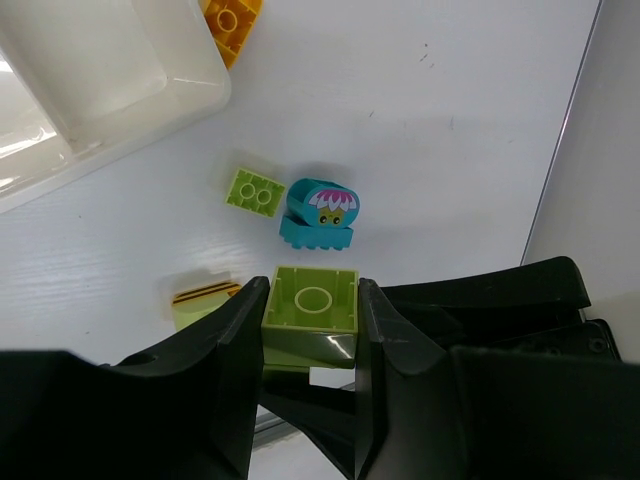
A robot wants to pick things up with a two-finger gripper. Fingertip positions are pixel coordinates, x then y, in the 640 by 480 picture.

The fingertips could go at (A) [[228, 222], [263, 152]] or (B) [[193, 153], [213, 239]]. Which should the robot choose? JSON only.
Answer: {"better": "A", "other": "slips"}

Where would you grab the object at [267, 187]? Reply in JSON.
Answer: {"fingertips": [[237, 217], [260, 160]]}

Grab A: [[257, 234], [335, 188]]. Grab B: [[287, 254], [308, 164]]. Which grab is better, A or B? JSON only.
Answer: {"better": "B", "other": "finger_hits_object"}

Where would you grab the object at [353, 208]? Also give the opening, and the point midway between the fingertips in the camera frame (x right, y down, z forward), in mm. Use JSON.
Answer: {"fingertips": [[307, 255], [326, 166]], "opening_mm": 90, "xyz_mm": [-3, -30, 382]}

